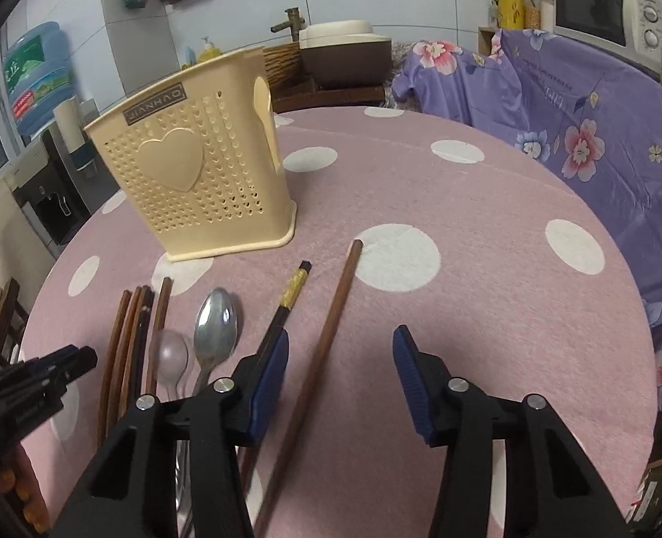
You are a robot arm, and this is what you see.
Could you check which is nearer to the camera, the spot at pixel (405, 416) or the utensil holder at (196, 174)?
The spot at pixel (405, 416)
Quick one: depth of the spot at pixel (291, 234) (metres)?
0.233 metres
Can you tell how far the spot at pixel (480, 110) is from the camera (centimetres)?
54.8 centimetres
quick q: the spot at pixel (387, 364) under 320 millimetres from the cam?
Yep
